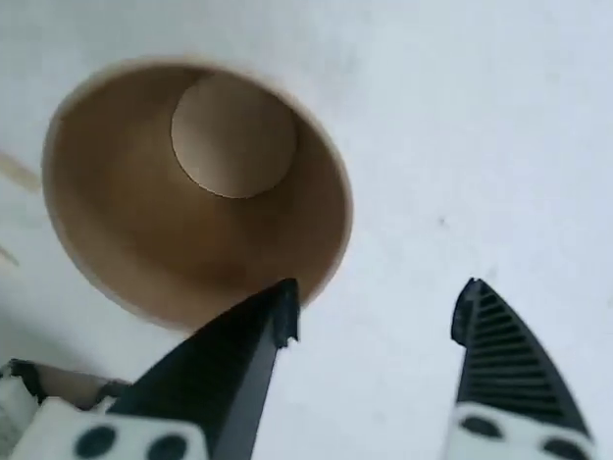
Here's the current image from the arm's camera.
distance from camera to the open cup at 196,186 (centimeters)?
19.8cm

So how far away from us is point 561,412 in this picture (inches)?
3.2in

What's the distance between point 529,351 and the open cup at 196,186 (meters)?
0.148m

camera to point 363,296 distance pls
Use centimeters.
21.9cm

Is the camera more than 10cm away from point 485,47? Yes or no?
yes

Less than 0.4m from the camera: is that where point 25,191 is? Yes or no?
yes

